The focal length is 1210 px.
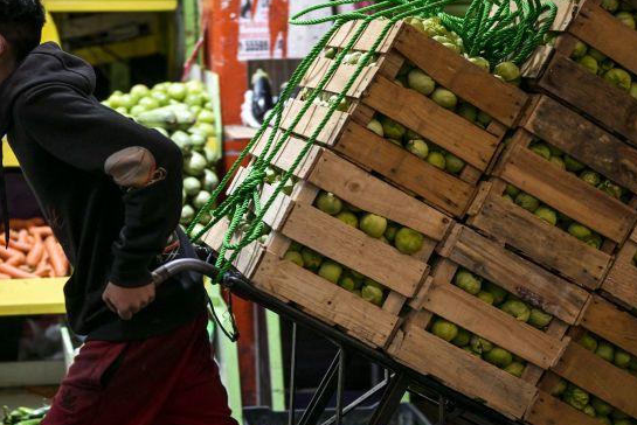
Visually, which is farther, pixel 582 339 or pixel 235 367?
pixel 235 367

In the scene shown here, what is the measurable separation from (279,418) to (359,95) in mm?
2423

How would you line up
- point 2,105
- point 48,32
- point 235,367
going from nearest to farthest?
point 2,105
point 235,367
point 48,32

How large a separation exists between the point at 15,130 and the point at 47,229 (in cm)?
273

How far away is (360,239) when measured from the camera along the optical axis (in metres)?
3.61

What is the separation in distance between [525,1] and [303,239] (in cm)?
119

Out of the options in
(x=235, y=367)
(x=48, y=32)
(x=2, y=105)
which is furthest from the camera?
(x=48, y=32)

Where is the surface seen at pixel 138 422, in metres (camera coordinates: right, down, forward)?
(-0.56, 0.65, 3.70)

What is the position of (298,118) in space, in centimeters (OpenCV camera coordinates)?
(-6, -30, 386)

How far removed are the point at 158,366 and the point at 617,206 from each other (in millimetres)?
1499

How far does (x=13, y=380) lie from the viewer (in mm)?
6297

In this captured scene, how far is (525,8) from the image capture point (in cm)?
401

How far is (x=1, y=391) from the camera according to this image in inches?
245

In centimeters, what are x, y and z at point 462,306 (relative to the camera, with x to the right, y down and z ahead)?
(44, 29, 368)

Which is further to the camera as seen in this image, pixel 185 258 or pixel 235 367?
pixel 235 367

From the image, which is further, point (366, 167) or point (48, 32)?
point (48, 32)

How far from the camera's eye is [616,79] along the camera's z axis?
3722 millimetres

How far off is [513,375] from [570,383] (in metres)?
0.20

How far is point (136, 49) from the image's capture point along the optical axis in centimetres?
805

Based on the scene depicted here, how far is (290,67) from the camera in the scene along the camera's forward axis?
6.35m

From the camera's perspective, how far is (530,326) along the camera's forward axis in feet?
12.3

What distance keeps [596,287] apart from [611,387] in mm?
323

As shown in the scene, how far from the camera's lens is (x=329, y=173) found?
11.7 feet
